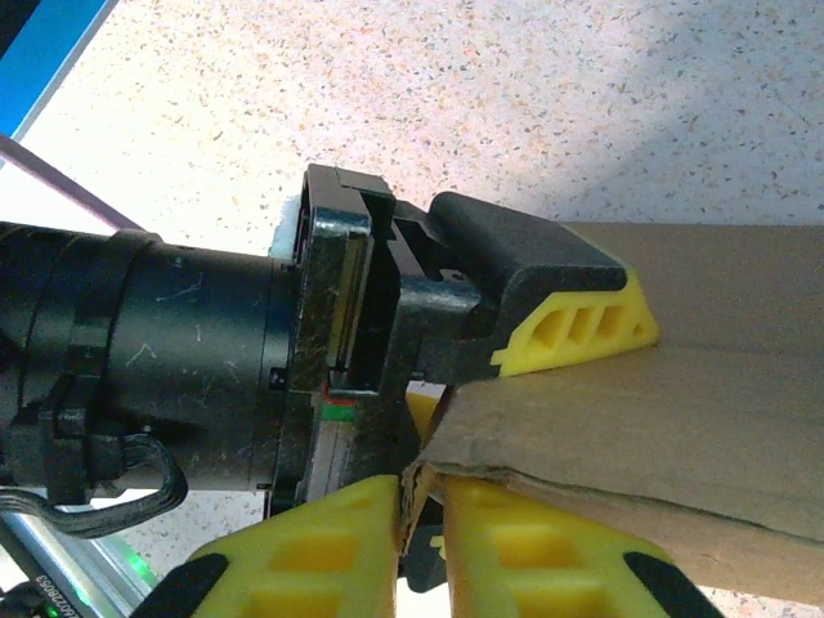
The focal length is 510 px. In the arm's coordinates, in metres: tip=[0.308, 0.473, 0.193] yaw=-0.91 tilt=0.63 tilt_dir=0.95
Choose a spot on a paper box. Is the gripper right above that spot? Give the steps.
Paper box: pixel (670, 425)
Going straight down, the gripper lands at: (490, 427)
Offset right in the image ≈ 0.047 m
Offset up in the image ≈ 0.013 m
Image right, in the arm's axes = (cos(yaw), sin(yaw)) = (cos(-0.91), sin(-0.91)) = (0.614, -0.790)
Image up, in the arm's axes = (-sin(yaw), cos(yaw)) = (0.790, 0.614)
Move = offset right × image right + offset up × image up = 0.047 × (0.614, -0.790) + 0.013 × (0.790, 0.614) = (0.039, -0.029) m
Target = tip + move = (0.308, 0.473) + (0.039, -0.029) = (0.347, 0.444) m
Distance to move = √(0.039² + (-0.029)²) = 0.049 m
Lined up (within 0.02 m)? 0.049 ≥ 0.02, so no
